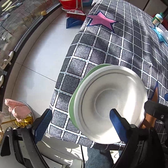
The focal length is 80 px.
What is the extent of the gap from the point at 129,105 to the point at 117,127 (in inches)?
3.14

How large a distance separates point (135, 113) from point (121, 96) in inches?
1.86

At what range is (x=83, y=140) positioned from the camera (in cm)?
16.2

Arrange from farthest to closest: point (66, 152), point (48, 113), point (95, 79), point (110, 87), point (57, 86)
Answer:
1. point (66, 152)
2. point (57, 86)
3. point (110, 87)
4. point (95, 79)
5. point (48, 113)

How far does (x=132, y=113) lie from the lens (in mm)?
129

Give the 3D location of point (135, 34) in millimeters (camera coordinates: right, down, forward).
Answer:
(186, -180, 202)

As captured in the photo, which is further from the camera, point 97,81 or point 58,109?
point 58,109

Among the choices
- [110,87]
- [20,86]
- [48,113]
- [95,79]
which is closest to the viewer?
[48,113]

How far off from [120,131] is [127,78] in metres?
0.091

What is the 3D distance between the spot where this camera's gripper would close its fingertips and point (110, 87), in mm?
71

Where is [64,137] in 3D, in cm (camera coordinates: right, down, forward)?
(-4.8, 13.1, 16.2)

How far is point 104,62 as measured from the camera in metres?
0.186

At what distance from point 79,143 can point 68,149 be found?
80.5 cm

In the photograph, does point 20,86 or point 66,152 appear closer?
point 66,152

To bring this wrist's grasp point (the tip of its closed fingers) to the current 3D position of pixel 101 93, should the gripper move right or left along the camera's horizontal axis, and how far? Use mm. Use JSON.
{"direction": "right", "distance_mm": 40}

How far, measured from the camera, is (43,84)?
0.785m

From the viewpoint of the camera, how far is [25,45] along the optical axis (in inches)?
29.21

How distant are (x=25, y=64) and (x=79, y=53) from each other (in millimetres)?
1017

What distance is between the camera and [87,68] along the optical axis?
0.182 meters

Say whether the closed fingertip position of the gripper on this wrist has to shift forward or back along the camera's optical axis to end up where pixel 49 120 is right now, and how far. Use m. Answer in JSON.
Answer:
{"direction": "back", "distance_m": 0.039}

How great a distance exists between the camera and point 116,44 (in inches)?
7.68

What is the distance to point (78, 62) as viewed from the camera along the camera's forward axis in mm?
182

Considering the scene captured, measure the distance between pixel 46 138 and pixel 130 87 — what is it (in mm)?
987

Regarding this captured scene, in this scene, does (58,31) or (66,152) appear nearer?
(66,152)

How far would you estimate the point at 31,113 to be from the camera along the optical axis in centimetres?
72.4

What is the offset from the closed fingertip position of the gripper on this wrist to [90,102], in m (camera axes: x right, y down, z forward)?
(0.017, -0.008, 0.014)

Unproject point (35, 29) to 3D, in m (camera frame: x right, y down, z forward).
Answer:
(-0.646, -0.757, 0.737)
